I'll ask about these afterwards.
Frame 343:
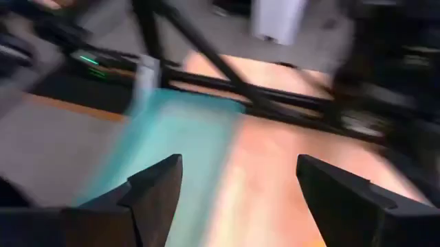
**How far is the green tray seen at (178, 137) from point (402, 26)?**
Between the green tray seen at (178, 137) and point (402, 26), the distance is 36.2 cm.

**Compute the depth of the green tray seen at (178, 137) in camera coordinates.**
Along the camera's viewing axis, the green tray seen at (178, 137) is 43.8 cm out.

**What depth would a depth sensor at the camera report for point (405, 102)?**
Point (405, 102) sits 23.6 cm from the camera.

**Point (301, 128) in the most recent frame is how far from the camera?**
The picture puts point (301, 128) in the most recent frame at a depth of 46.0 cm.

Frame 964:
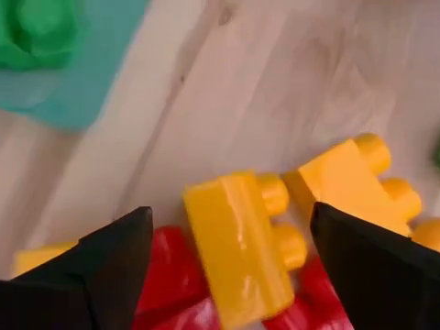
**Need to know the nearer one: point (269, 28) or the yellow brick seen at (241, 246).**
Measured from the camera, the closer of point (269, 28) and the yellow brick seen at (241, 246) is the yellow brick seen at (241, 246).

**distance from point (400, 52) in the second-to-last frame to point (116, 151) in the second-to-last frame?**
The direct distance between point (400, 52) in the second-to-last frame and point (116, 151) in the second-to-last frame works out to 42.0 cm.

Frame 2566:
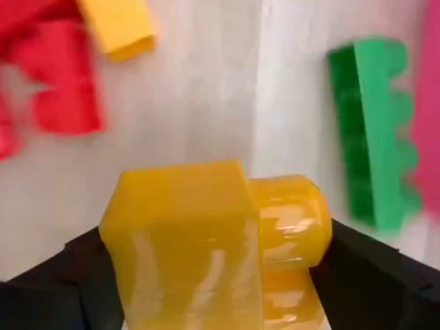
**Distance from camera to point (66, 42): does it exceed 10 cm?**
yes

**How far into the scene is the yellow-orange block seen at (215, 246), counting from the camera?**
From the viewpoint of this photo, the yellow-orange block seen at (215, 246) is 7.5 cm away.

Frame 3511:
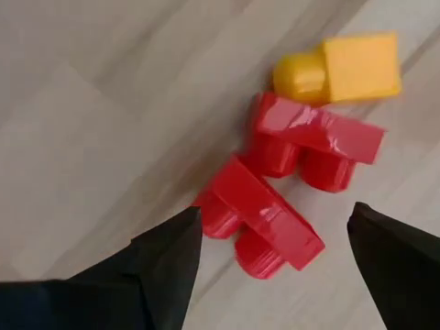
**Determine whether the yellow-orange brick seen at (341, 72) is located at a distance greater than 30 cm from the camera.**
no

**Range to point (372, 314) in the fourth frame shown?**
Along the camera's viewing axis, point (372, 314) in the fourth frame shown is 18.0 cm out.

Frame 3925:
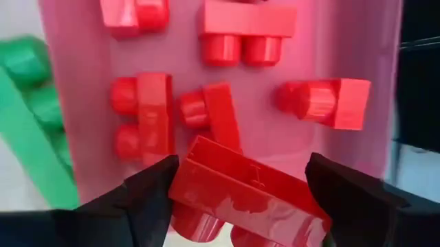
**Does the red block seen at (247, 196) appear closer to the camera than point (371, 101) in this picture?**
yes

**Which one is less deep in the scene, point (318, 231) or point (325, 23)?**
Of the two, point (318, 231) and point (325, 23), the one nearest the camera is point (318, 231).

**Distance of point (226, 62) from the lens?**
Along the camera's viewing axis, point (226, 62) is 16.0 cm out.

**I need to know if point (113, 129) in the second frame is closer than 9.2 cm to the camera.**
no

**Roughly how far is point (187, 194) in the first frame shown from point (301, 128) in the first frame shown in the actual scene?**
The 3D distance between point (187, 194) in the first frame shown and point (301, 128) in the first frame shown comes to 26.2 cm.

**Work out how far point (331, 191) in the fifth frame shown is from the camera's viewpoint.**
The depth of point (331, 191) in the fifth frame shown is 8.1 cm.

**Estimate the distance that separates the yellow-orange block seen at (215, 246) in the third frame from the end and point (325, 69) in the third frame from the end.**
As the crow flies, the yellow-orange block seen at (215, 246) in the third frame from the end to point (325, 69) in the third frame from the end is 18.8 cm.

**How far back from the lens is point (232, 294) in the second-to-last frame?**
Looking through the camera, point (232, 294) in the second-to-last frame is about 17.2 cm away.

